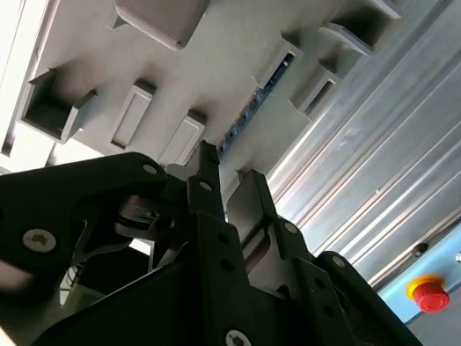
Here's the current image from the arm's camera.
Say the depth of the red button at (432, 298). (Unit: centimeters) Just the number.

33

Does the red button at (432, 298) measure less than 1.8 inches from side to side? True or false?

true

